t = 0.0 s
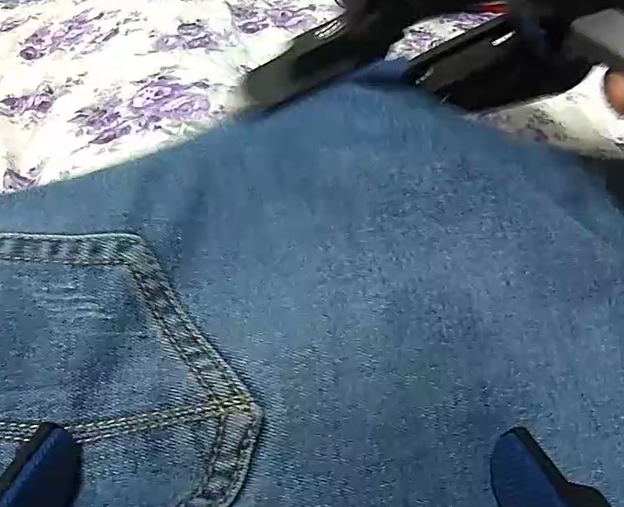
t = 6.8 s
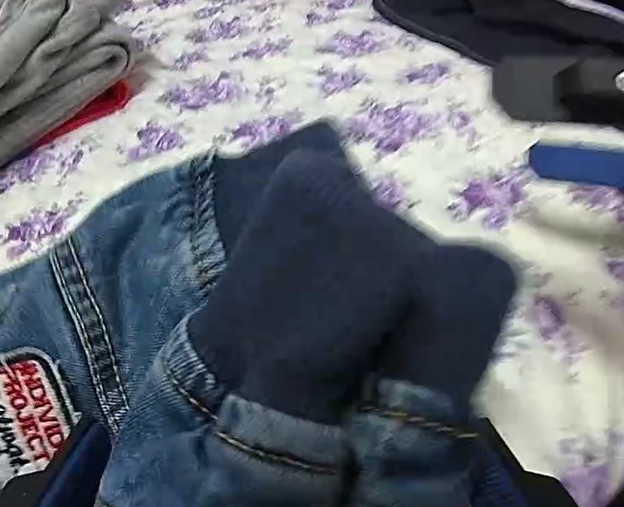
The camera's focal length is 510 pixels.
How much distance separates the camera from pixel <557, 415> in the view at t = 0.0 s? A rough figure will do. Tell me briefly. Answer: About 11 cm from the camera.
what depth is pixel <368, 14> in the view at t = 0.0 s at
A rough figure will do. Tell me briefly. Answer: 15 cm or so.
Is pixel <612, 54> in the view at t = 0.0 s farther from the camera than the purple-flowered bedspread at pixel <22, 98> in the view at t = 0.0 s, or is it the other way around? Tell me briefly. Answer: It's the purple-flowered bedspread at pixel <22, 98> in the view at t = 0.0 s.
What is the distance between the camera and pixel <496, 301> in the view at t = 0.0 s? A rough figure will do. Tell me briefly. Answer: Looks like 13 cm.
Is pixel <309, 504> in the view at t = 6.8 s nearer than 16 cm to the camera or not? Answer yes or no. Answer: yes
